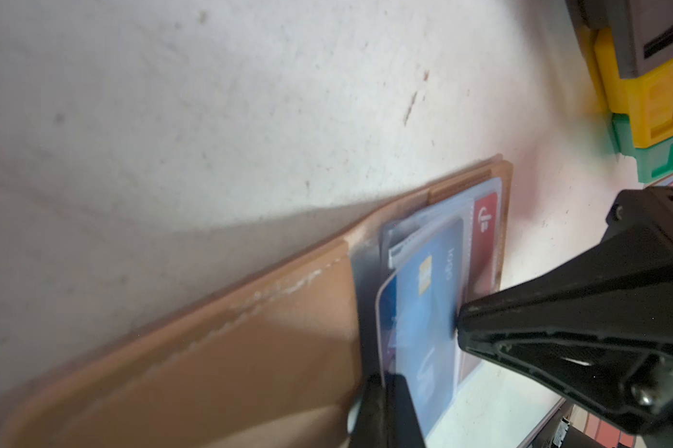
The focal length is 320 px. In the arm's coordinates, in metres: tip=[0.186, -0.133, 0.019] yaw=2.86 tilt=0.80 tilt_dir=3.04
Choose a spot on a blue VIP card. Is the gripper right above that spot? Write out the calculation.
Blue VIP card: pixel (417, 297)
Where the gripper would land: (345, 369)
Gap right in the picture ≈ 0.019 m
Gap up in the picture ≈ 0.022 m
Picture right, in the arm's axes = (cos(yaw), sin(yaw)) = (cos(2.86), sin(2.86)) = (-0.961, 0.278)
Picture up, in the arm's axes = (-sin(yaw), cos(yaw)) = (-0.278, -0.961)
Move = gap right * picture right + gap up * picture up = 0.019 * (-0.961, 0.278) + 0.022 * (-0.278, -0.961) = (-0.024, -0.016) m
Goal = tip + move = (0.186, -0.133) + (-0.024, -0.016) = (0.162, -0.149) m
Distance to move = sqrt((-0.024)^2 + (-0.016)^2) = 0.029 m
Lined up (within 0.02 m)? 0.029 >= 0.02, so no
